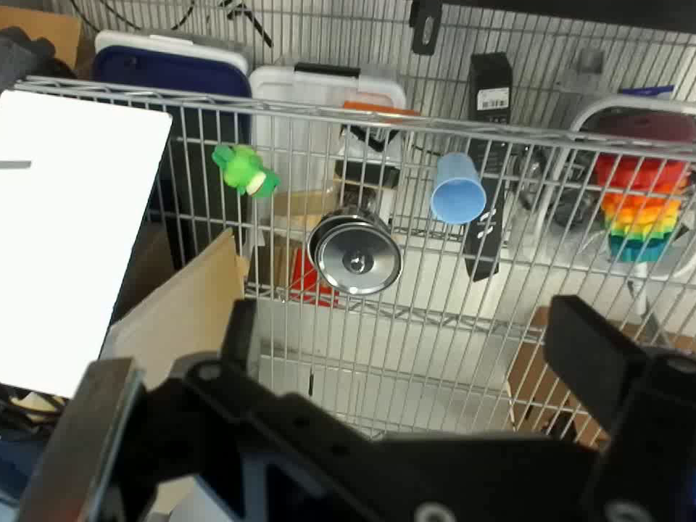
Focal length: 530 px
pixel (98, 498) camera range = 78 millimetres
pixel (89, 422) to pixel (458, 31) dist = 1143 millimetres
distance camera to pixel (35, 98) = 573 millimetres
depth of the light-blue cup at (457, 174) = 508 millimetres
